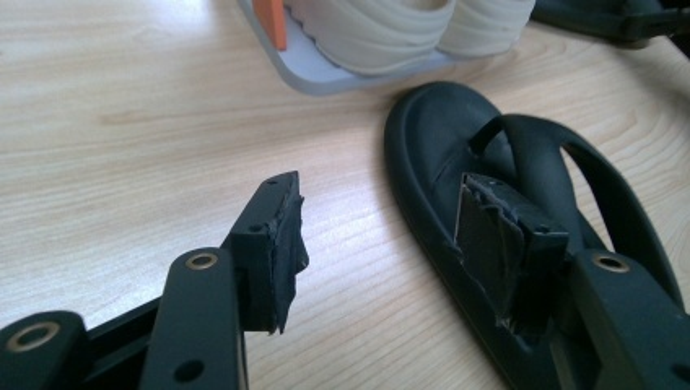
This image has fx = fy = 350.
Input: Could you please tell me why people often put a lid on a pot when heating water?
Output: A lid keeps heat in, so the water boils sooner.
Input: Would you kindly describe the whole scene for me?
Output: A black two-fingered gripper is open above a light wood-grain surface, with a black flip-flop on the right. At the top, white ridged footwear rests on a pale grey platform with an orange piece beside it. Another dark item is partly visible in the top right corner.
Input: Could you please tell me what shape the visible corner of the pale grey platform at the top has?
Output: The corner is smoothly rounded.
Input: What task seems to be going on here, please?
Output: Picking up or tidying footwear
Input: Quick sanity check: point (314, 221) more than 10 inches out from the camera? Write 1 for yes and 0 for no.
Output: 0
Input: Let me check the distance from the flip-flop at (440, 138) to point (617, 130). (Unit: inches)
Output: 8.6
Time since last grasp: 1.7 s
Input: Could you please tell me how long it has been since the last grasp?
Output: It has been 1.7 seconds since the last grasp.
